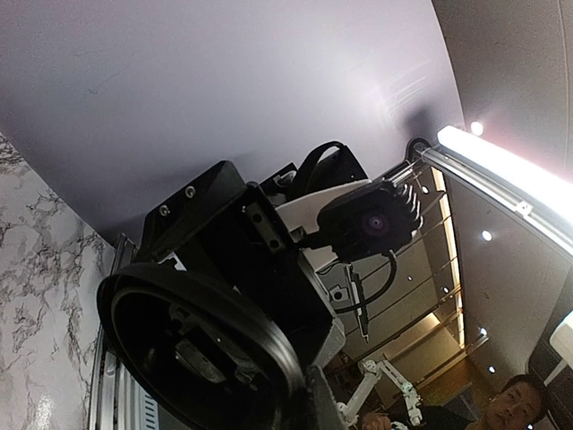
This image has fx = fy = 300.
**Which one's further back, the spot at pixel [154, 352] or the spot at pixel [52, 68]? Answer in a sentence.**
Of the pair the spot at pixel [154, 352] and the spot at pixel [52, 68], the one farther out is the spot at pixel [52, 68].

**Give the 3D distance separating the spot at pixel [154, 352] and the spot at pixel [466, 321]. Answer in a sentence.**
distance from the spot at pixel [154, 352] to the spot at pixel [466, 321] is roughly 4.23 metres

**Camera distance of the spot at pixel [466, 321]? Answer in a sentence.**
Relative to the camera, the spot at pixel [466, 321] sits at a depth of 3.39 metres.

**Give me the range from the camera to the spot at pixel [483, 312]. Answer in a sentence.**
The depth of the spot at pixel [483, 312] is 2.87 metres.

**At what distance from the camera does the spot at pixel [475, 294] appear? Answer in a sentence.**
Along the camera's viewing axis, the spot at pixel [475, 294] is 2.92 metres out.

